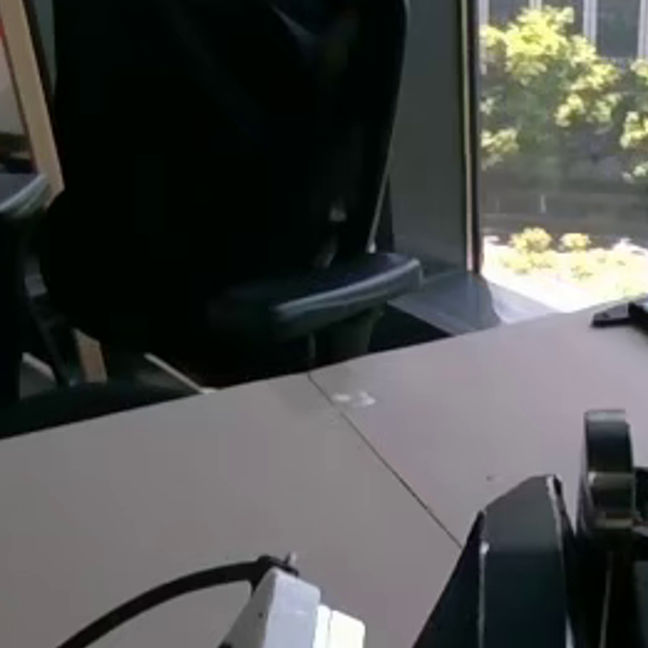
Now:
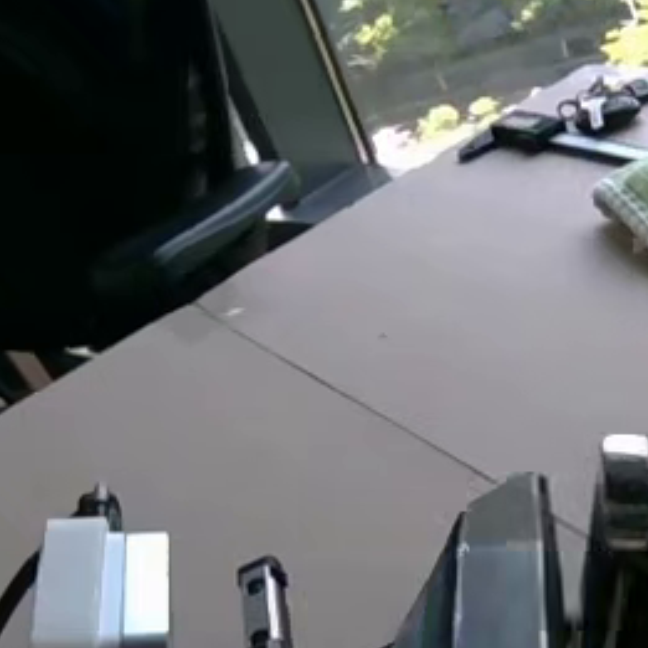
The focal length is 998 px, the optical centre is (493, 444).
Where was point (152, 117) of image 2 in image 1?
[308, 180]
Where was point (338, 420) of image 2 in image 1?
[436, 547]
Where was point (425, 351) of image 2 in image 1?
hidden
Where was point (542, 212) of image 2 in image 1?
out of view
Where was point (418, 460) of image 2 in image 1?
hidden
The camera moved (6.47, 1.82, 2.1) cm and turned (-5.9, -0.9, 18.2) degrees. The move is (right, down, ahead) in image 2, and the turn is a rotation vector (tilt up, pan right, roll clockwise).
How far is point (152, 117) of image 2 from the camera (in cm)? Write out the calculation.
Same point in image 1: (308, 180)
Lens distortion: small
Without the rotation = (308, 180) rotated by (5.9, 0.9, -18.2) degrees = (227, 141)
Parallax in x = 227 - 152 = 75 px
Pixels from centre = 227 - 493 = -266 px
Depth = (focal length * move right - pixels from centre * move ahead) / parallax = (998 * 6.47 - (-266) * 2.1) / 75 = (6457.06 - (-558.6)) / 75 = 7015.66 / 75 = 93.5 cm
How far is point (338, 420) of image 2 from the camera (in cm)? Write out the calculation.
Same point in image 1: (436, 547)
Lens distortion: small
Without the rotation = (436, 547) rotated by (5.9, 0.9, -18.2) degrees = (470, 456)
Parallax in x = 470 - 338 = 132 px
Pixels from centre = 470 - 493 = -23 px
Depth = (focal length * move right - pixels from centre * move ahead) / parallax = (998 * 6.47 - (-23) * 2.1) / 132 = (6457.06 - (-48.3)) / 132 = 6505.36 / 132 = 49.3 cm
